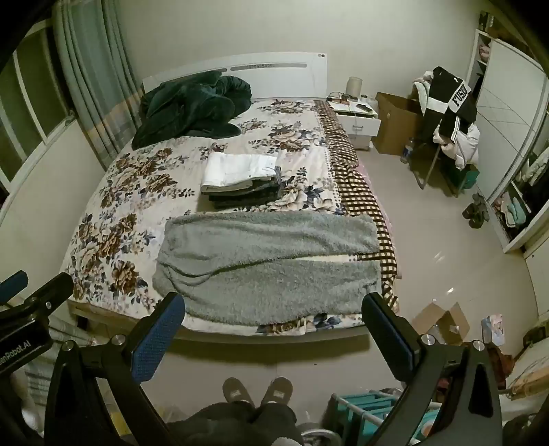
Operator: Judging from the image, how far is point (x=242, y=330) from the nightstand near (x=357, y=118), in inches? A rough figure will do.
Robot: 71 inches
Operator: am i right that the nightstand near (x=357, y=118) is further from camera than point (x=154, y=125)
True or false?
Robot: true
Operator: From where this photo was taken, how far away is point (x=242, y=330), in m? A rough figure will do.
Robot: 0.67 meters
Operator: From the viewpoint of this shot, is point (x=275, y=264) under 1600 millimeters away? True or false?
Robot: true
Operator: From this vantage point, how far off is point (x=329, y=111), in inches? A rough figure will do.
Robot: 58 inches
